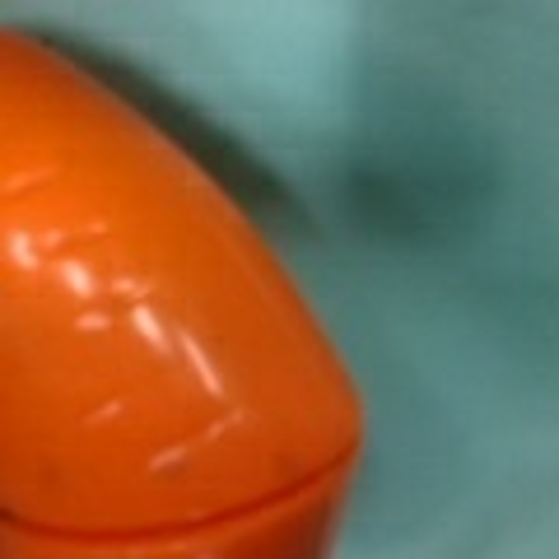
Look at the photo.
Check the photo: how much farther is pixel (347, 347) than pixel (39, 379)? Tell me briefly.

3 centimeters.

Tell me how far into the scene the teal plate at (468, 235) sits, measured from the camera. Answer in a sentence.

I'd say 8 centimeters.

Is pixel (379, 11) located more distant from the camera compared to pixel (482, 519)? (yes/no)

No

